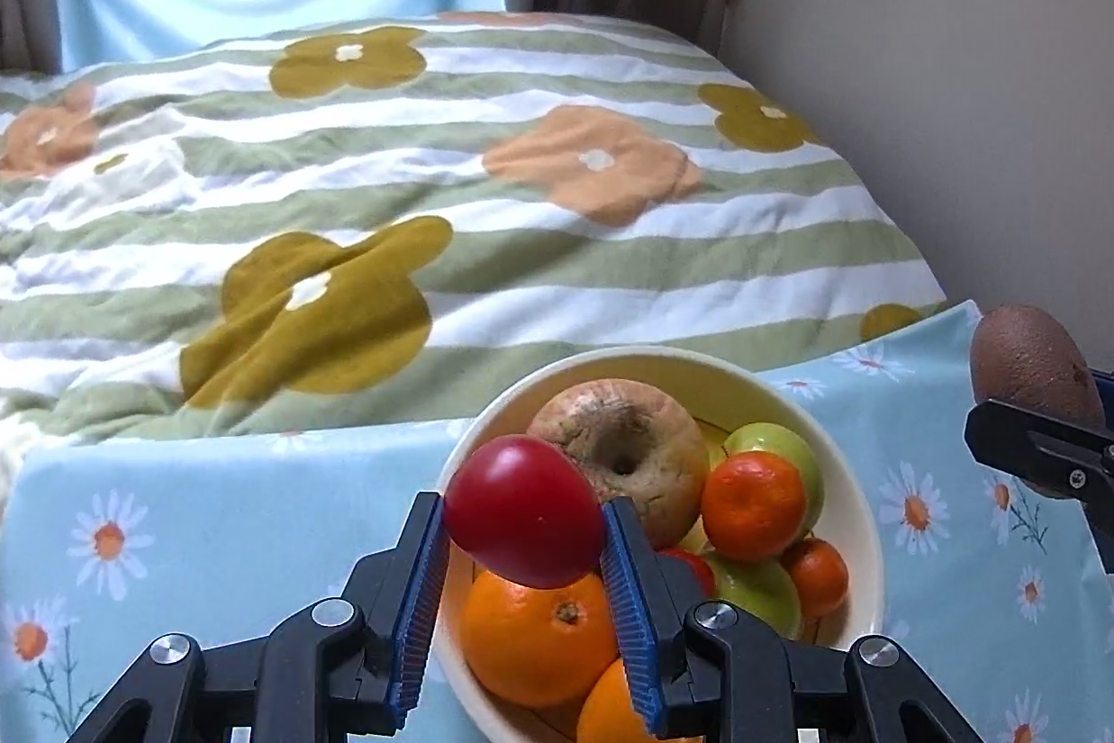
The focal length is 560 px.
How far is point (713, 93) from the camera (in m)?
0.892
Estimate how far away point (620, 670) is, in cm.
15.1
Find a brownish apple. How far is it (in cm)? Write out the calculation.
Location: (625, 439)
Edge pixels: (569, 387), (699, 506)
Span in the image = √((699 - 569)² + (506 - 387)²) = 176 px
Physical span ≈ 6.4 cm
Depth = focal length × physical span / span in the image = 560 × 6.4 / 176 = 20.4 cm
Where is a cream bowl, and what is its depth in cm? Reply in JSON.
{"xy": [859, 502], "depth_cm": 21.9}
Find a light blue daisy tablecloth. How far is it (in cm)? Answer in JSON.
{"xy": [215, 502], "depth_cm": 22.1}
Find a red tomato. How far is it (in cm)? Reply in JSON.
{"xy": [526, 511], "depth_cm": 10.5}
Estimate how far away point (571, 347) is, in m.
0.529
